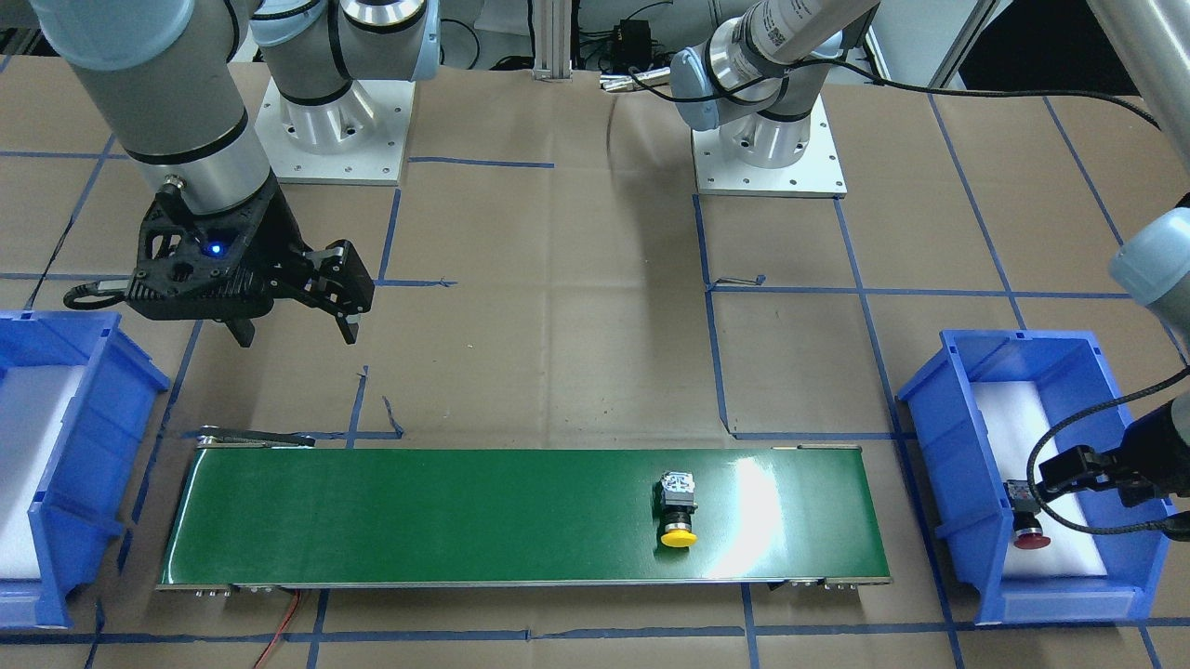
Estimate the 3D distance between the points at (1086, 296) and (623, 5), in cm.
194.1
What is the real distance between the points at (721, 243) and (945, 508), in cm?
48.8
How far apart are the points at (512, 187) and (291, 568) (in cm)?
65.0
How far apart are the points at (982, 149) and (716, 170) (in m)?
0.502
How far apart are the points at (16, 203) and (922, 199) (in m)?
1.450
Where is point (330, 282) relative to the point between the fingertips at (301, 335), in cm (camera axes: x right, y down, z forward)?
4.4, -4.4, -4.3
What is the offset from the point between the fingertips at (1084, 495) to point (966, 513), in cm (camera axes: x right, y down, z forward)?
-9.5, 3.5, 5.7
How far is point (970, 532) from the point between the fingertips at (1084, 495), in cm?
12.2
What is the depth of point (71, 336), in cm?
77.5
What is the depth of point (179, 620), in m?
0.720
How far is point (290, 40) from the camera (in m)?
0.897
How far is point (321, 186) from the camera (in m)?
1.044
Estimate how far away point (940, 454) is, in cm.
83.6
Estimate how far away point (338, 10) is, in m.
0.905
